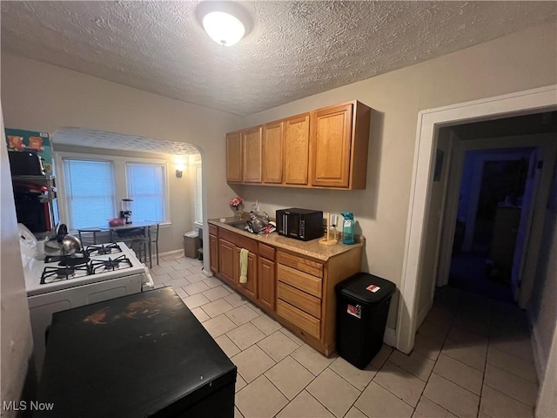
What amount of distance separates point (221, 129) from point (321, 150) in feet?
6.03

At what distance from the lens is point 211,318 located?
2.53m

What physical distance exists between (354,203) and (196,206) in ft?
12.7

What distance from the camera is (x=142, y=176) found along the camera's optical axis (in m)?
4.55

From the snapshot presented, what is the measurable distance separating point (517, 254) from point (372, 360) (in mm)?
3024

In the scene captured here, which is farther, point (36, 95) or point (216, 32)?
point (36, 95)

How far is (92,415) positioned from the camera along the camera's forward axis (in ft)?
2.13

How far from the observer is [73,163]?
3902 millimetres

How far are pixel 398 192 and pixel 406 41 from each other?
45.1 inches

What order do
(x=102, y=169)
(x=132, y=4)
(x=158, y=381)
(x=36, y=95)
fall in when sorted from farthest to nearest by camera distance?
(x=102, y=169) → (x=36, y=95) → (x=132, y=4) → (x=158, y=381)

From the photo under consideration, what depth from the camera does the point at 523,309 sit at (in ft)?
8.98

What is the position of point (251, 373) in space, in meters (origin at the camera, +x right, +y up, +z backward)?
(-0.22, -1.36, -1.83)

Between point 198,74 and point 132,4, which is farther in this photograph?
point 198,74

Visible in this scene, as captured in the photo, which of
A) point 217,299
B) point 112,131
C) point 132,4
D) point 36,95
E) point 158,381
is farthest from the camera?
point 217,299

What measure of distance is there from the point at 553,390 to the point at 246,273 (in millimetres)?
2450

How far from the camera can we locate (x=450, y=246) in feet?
10.6

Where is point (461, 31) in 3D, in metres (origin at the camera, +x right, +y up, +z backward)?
(1.19, 1.15, -1.43)

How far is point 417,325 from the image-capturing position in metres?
2.39

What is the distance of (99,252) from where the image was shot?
205 cm

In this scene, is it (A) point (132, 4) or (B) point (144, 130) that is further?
(B) point (144, 130)

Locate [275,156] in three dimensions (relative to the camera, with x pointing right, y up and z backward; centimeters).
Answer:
(-4, 64, -269)

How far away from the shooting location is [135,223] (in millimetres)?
4250

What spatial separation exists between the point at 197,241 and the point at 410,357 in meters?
3.84
